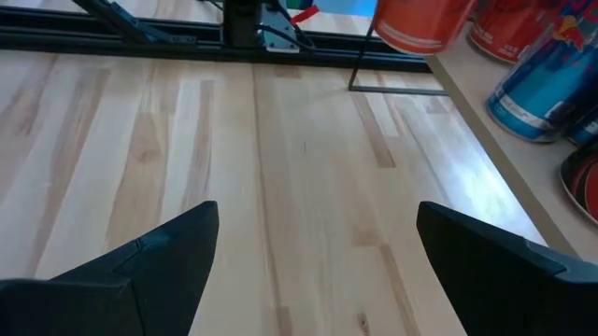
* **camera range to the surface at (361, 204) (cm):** 33
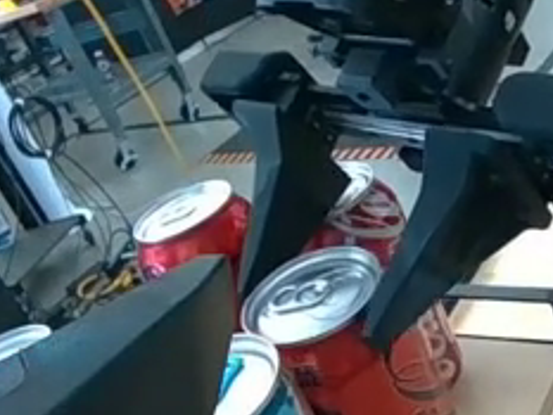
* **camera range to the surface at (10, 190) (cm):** 366
